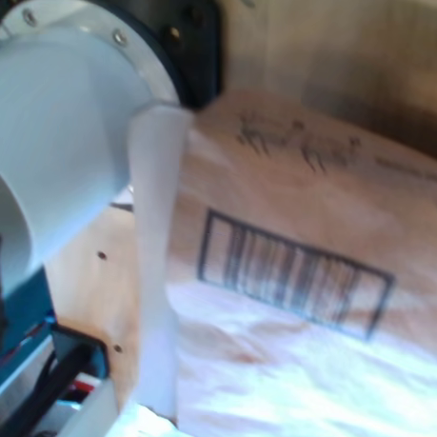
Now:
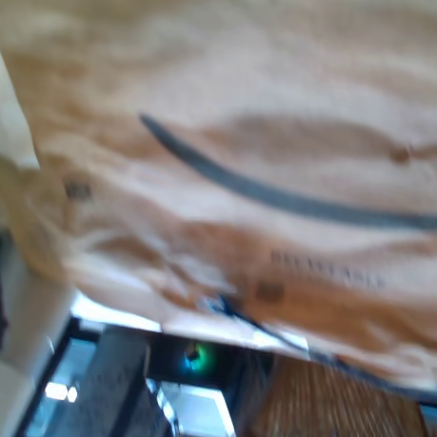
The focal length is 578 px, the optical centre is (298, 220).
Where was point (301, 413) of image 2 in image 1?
out of view
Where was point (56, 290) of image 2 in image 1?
out of view
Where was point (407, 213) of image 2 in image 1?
out of view
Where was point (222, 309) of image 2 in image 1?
out of view
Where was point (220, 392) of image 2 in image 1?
out of view
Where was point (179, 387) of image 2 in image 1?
out of view
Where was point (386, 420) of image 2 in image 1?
out of view
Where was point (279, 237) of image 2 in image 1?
out of view
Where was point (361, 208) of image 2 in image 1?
out of view
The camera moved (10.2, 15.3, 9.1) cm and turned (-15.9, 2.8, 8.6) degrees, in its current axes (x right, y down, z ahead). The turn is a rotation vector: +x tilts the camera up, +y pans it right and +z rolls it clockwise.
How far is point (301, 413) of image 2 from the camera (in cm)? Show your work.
Same point in image 1: out of view, so can't triangulate
Depth ≈ 145.8 cm
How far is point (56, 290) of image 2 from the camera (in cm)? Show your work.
Same point in image 1: out of view, so can't triangulate
Depth ≈ 56.2 cm
